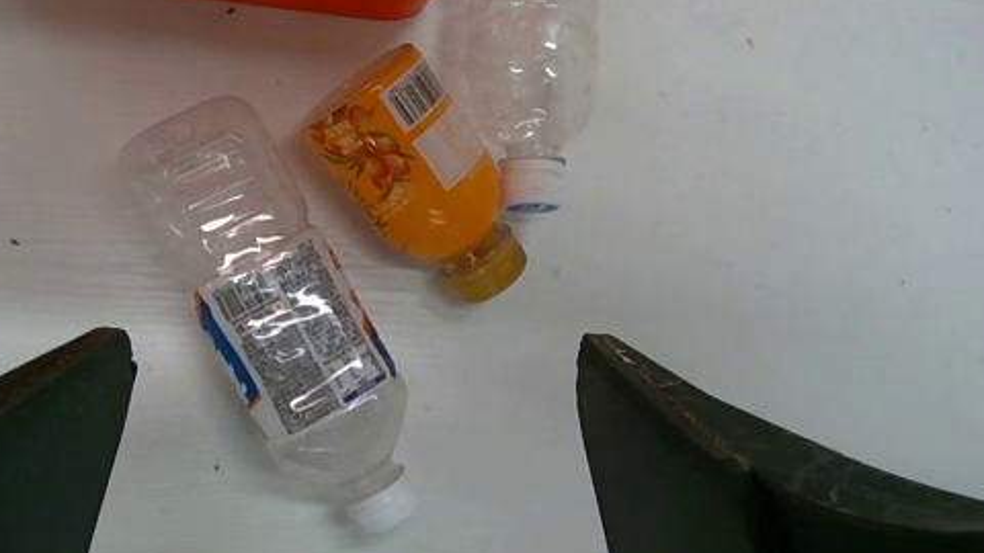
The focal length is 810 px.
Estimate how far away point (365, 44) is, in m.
0.411
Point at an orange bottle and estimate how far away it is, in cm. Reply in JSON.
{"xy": [396, 140], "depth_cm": 33.7}
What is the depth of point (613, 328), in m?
0.426
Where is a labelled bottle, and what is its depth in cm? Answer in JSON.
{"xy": [281, 316], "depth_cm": 32.4}
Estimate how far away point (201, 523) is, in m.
0.369
